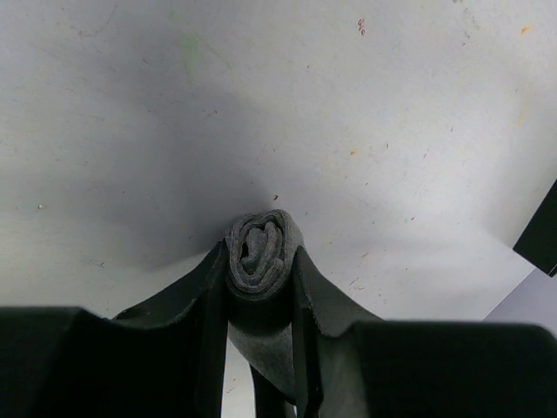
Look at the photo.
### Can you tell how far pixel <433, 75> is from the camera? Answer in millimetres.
157

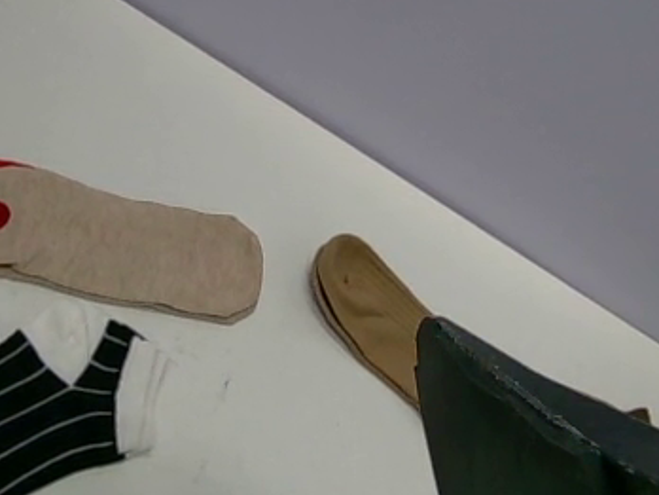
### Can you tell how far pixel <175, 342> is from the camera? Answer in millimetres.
461

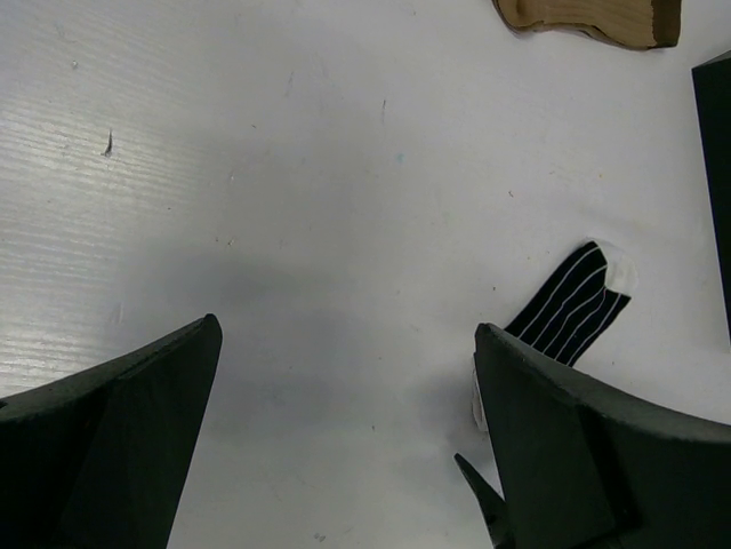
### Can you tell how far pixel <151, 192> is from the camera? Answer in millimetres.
241

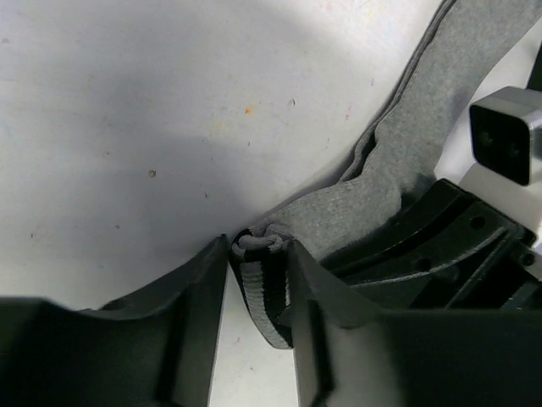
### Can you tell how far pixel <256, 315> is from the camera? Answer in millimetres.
162

